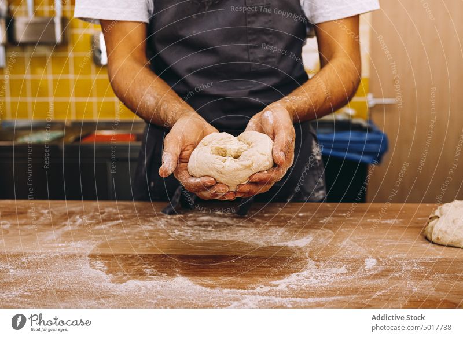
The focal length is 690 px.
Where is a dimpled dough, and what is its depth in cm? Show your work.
Location: (231, 157)
Opposite edges: (188, 164), (271, 150)
Size in pixels = sqrt((271 - 188)^2 + (164 - 150)^2) = 84 px
Physical size ≈ 15.0 cm
Distance = focal length * physical size / size in pixels = 690 * 15.0 / 84 = 123.2 cm
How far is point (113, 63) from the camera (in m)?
1.496
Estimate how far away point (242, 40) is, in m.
1.504
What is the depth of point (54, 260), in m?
1.169
